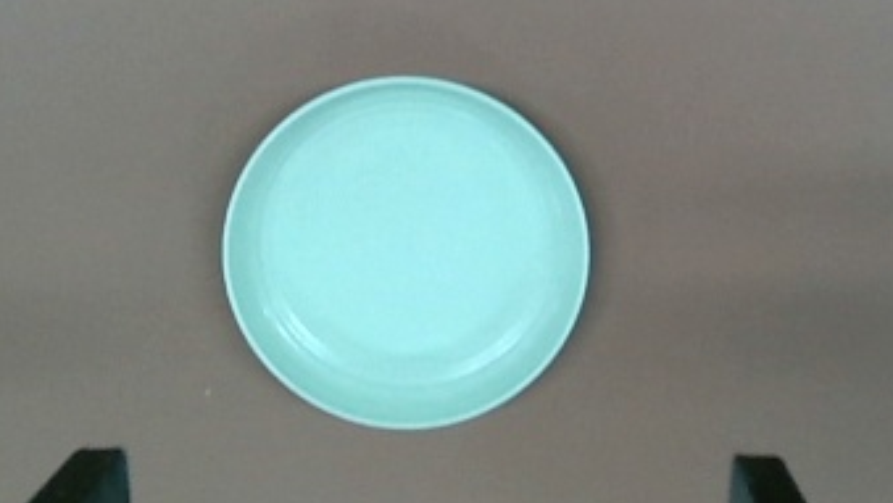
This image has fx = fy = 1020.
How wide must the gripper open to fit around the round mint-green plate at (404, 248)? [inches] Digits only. 7.8
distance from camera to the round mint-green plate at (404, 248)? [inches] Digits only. 22.6
